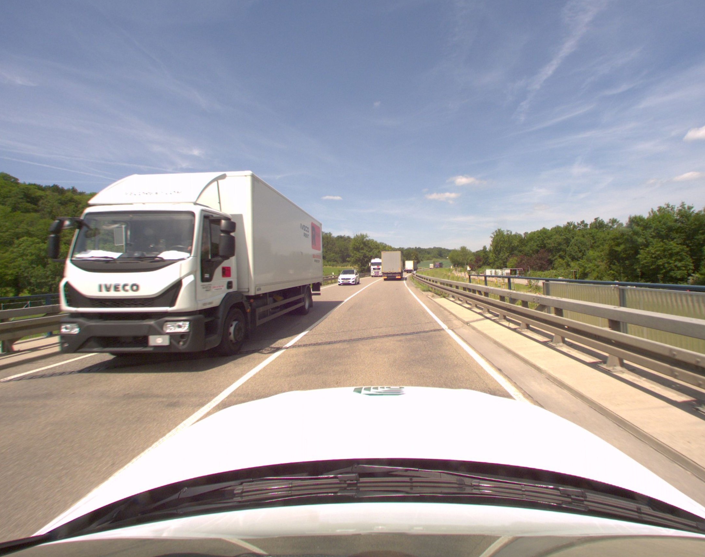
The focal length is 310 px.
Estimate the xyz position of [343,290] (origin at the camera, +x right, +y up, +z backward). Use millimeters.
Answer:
(-661, -900, -23350)

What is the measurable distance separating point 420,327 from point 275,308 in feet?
12.5

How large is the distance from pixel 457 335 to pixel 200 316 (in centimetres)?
532

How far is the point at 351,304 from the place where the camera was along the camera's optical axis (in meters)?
14.1

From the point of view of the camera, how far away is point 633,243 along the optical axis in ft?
181

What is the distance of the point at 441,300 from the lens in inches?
557

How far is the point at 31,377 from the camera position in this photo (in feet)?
17.1

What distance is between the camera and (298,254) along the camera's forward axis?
9901mm

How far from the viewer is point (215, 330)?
587 centimetres

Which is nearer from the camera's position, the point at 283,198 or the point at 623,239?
the point at 283,198

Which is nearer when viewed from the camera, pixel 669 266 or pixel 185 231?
pixel 185 231

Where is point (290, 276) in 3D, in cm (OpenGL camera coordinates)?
(-176, 6, -912)

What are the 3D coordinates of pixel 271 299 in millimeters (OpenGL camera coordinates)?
(-1999, -500, -7963)

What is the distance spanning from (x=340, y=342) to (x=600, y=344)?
4.56m

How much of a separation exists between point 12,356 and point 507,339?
916 cm

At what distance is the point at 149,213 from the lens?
634 cm

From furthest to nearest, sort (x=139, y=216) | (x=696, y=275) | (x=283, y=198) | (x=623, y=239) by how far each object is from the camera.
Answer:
(x=623, y=239), (x=696, y=275), (x=283, y=198), (x=139, y=216)

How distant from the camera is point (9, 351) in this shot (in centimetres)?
644

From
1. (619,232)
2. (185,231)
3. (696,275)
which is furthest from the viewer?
(619,232)

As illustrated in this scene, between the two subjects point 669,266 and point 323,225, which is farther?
point 669,266

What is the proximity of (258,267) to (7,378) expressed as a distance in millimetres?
4165

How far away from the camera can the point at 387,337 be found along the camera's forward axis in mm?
7038

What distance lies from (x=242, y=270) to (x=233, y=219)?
4.94 feet
